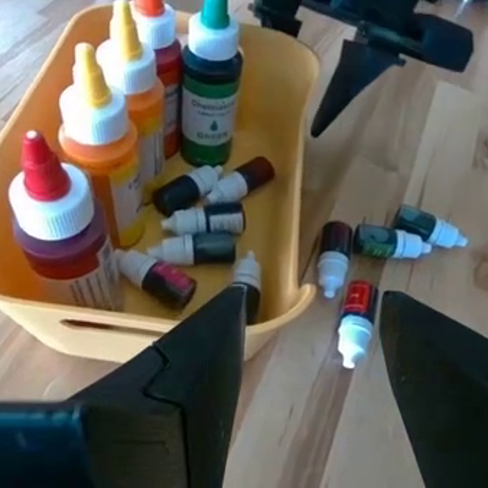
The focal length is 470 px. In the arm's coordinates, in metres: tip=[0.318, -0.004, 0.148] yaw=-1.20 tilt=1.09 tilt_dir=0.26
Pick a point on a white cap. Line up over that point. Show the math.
White cap: pixel (55, 220)
Spot straight below the gripper: (238, 477)
Offset right in the picture: about -0.082 m
Offset up in the picture: about 0.054 m
Picture right, in the arm's axes = (cos(yaw), sin(yaw)) = (cos(-1.20), sin(-1.20)) = (0.362, -0.932)
Picture up, in the arm's axes = (-sin(yaw), cos(yaw)) = (0.932, 0.362)
Move = offset right * picture right + offset up * picture up = -0.082 * (0.362, -0.932) + 0.054 * (0.932, 0.362) = (0.021, 0.096) m
Target = tip + move = (0.318, -0.004) + (0.021, 0.096) = (0.339, 0.092) m
Distance to move = sqrt(0.021^2 + 0.096^2) = 0.098 m
Lined up to begin with (within 0.02 m)? 0.098 >= 0.02, so no
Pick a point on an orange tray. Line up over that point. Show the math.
Orange tray: pixel (107, 335)
Spot straight below the gripper: (238, 477)
Offset right in the picture: about -0.061 m
Offset up in the picture: about 0.032 m
Picture right, in the arm's axes = (cos(yaw), sin(yaw)) = (cos(-1.20), sin(-1.20)) = (0.362, -0.932)
Picture up, in the arm's axes = (-sin(yaw), cos(yaw)) = (0.932, 0.362)
Move = offset right * picture right + offset up * picture up = -0.061 * (0.362, -0.932) + 0.032 * (0.932, 0.362) = (0.008, 0.068) m
Target = tip + move = (0.318, -0.004) + (0.008, 0.068) = (0.326, 0.064) m
Distance to move = sqrt(0.008^2 + 0.068^2) = 0.068 m
Lined up to begin with (within 0.02 m)? 0.068 >= 0.02, so no
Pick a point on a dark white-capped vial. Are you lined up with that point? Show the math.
Dark white-capped vial: pixel (184, 191)
Spot straight below the gripper: (238, 477)
Offset right in the picture: about -0.045 m
Offset up in the picture: about 0.146 m
Picture right, in the arm's axes = (cos(yaw), sin(yaw)) = (cos(-1.20), sin(-1.20)) = (0.362, -0.932)
Picture up, in the arm's axes = (-sin(yaw), cos(yaw)) = (0.932, 0.362)
Move = offset right * picture right + offset up * picture up = -0.045 * (0.362, -0.932) + 0.146 * (0.932, 0.362) = (0.120, 0.095) m
Target = tip + move = (0.318, -0.004) + (0.120, 0.095) = (0.438, 0.091) m
Distance to move = sqrt(0.120^2 + 0.095^2) = 0.153 m
Lined up (within 0.02 m)? 0.153 >= 0.02, so no
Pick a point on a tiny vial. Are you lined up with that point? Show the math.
Tiny vial: pixel (254, 172)
Spot straight below the gripper: (238, 477)
Offset right in the picture: about -0.004 m
Offset up in the picture: about 0.170 m
Picture right, in the arm's axes = (cos(yaw), sin(yaw)) = (cos(-1.20), sin(-1.20)) = (0.362, -0.932)
Picture up, in the arm's axes = (-sin(yaw), cos(yaw)) = (0.932, 0.362)
Move = offset right * picture right + offset up * picture up = -0.004 * (0.362, -0.932) + 0.170 * (0.932, 0.362) = (0.157, 0.065) m
Target = tip + move = (0.318, -0.004) + (0.157, 0.065) = (0.475, 0.061) m
Distance to move = sqrt(0.157^2 + 0.065^2) = 0.170 m
Lined up (within 0.02 m)? 0.170 >= 0.02, so no
